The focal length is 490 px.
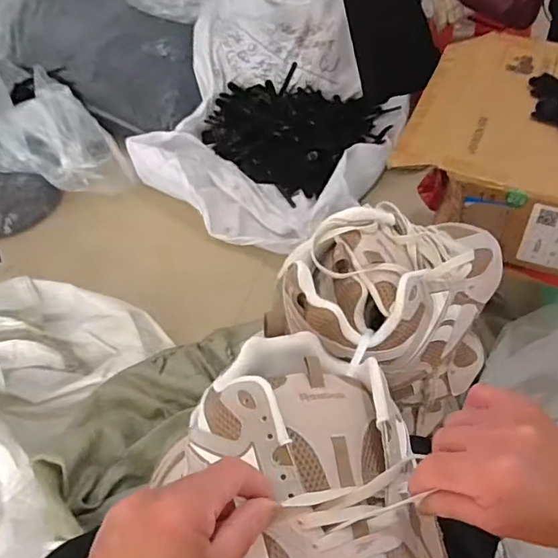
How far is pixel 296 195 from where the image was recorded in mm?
1165

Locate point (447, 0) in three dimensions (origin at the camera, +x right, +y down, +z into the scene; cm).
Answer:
(38.6, -60.5, 114.6)

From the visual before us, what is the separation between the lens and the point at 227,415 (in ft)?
1.012

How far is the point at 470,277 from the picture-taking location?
0.476 metres

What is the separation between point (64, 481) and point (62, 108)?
2.894 feet

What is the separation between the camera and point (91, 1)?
138.7cm

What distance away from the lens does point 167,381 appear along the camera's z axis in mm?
703

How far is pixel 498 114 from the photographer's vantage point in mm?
702

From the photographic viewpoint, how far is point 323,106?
1209mm

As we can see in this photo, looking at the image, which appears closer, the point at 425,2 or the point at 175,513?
the point at 175,513

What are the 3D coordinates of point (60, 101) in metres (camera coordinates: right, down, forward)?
(-0.430, -0.348, 1.229)

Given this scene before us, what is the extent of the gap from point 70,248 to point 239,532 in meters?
1.047

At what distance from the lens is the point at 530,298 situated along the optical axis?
79.2 cm

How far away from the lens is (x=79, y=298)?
99.0 centimetres

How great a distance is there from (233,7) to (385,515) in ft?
4.417

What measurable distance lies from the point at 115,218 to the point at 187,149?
0.221 meters

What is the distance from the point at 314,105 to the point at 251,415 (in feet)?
3.419

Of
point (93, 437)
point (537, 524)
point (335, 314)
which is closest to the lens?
point (537, 524)

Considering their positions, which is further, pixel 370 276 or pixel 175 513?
pixel 370 276

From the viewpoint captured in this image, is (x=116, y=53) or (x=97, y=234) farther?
(x=116, y=53)

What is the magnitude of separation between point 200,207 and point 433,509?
0.931 meters

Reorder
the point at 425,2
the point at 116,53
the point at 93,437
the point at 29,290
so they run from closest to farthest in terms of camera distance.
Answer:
the point at 93,437, the point at 29,290, the point at 425,2, the point at 116,53

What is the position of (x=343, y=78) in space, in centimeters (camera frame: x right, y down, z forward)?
(17.5, -47.0, 127.8)
